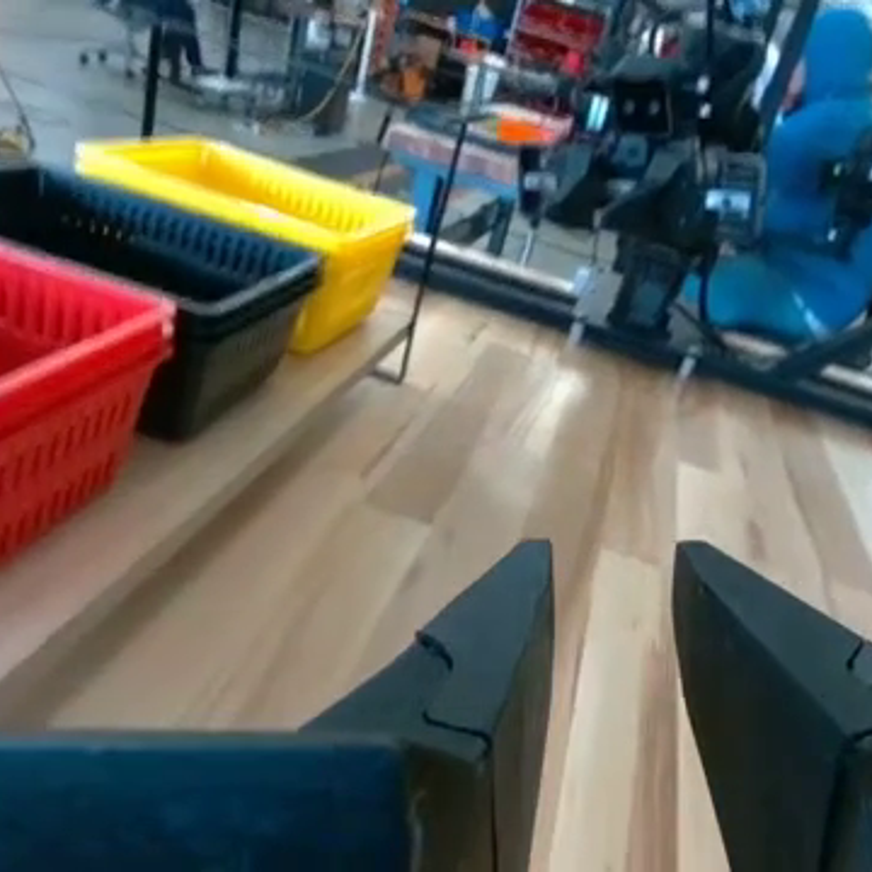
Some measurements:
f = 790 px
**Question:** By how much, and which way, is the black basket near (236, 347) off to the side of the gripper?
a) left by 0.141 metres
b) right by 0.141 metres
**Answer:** a) left by 0.141 metres

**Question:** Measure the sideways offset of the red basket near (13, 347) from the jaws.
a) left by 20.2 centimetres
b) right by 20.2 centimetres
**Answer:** a) left by 20.2 centimetres

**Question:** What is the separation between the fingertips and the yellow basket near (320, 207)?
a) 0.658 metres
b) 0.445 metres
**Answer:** b) 0.445 metres

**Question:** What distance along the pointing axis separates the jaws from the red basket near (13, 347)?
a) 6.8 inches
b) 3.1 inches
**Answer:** a) 6.8 inches

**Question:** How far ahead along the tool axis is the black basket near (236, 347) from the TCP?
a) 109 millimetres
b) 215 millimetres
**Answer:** b) 215 millimetres

